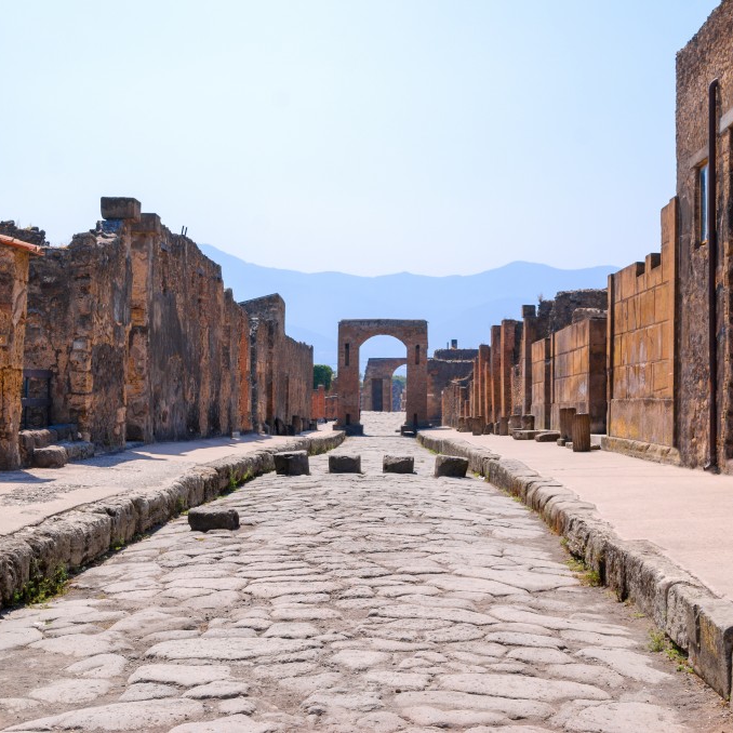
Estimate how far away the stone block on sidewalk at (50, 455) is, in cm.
957.0
